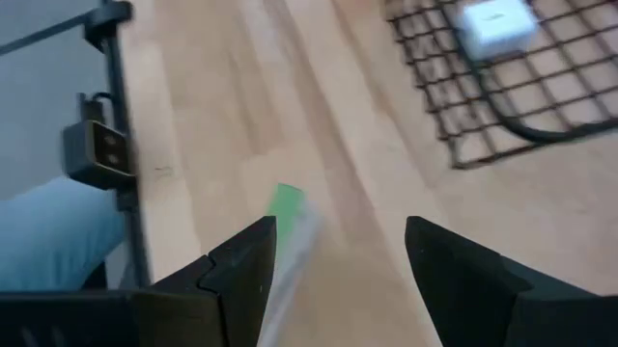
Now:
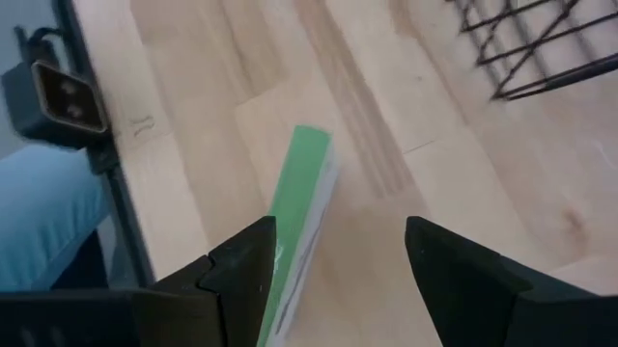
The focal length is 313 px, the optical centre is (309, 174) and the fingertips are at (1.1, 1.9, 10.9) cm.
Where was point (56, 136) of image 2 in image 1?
[95, 178]
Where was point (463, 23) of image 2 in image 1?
[429, 106]
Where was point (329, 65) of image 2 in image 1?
[319, 134]
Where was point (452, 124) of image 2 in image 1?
[417, 186]
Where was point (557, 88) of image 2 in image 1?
[502, 158]
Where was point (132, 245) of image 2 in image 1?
[138, 264]
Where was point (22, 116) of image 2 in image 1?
[74, 161]
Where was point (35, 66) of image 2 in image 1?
[89, 123]
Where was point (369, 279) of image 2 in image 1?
[344, 311]
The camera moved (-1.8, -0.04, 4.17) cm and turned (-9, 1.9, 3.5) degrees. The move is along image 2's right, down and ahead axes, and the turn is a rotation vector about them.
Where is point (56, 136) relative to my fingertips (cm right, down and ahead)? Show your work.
In image 1: (95, 178)
Lens distortion: small
With the camera's turn undone = (95, 178) rotated by (9, -1.9, -3.5) degrees = (77, 142)
Disparity in x = 77 − 56 = 21 px
Pixels from centre = 77 − 309 = -232 px
Depth = (focal length × move right − pixels from centre × move ahead) ÷ disparity = (313 × (-1.8) − (-232) × 4.17) ÷ 21 = (-563.4 − (-967.44)) ÷ 21 = 404.04 ÷ 21 = 19.2 cm
Right of the camera ≈ -15.8 cm
Down from the camera ≈ -2.4 cm
From the fingertips = (right, down, depth) − fingertips = (-15.8, -2.4, 19.2) − (1.1, 1.9, 10.9) = (-16.9, -4.3, 8.3) cm
Would closing now pinch that exact spot? no
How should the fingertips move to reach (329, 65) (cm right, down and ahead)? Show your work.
In image 1: (319, 134)
Lens distortion: small
With the camera's turn undone = (319, 134) rotated by (9, -1.9, -3.5) degrees = (305, 82)
Disparity in x = 305 − 329 = -24 px
Pixels from centre = 305 − 309 = -4 px
Depth = (focal length × move right − pixels from centre × move ahead) ÷ disparity = (313 × (-1.8) − (-4) × 4.17) ÷ (-24) = (-563.4 − (-16.68)) ÷ (-24) = -546.72 ÷ (-24) = 22.8 cm
Right of the camera ≈ 1.5 cm
Down from the camera ≈ -8.1 cm
From the fingertips = (right, down, depth) − fingertips = (1.5, -8.1, 22.8) − (1.1, 1.9, 10.9) = (0.4, -10.0, 11.9) cm
Would closing now pinch that exact spot? no
